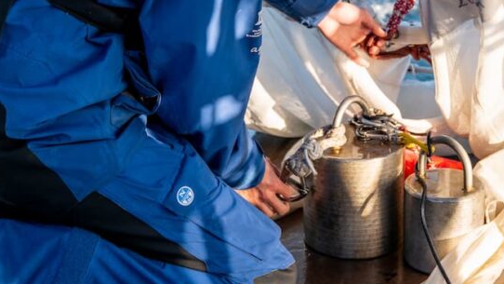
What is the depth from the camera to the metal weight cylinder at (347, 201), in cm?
241.2
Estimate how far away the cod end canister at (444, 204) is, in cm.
234.4
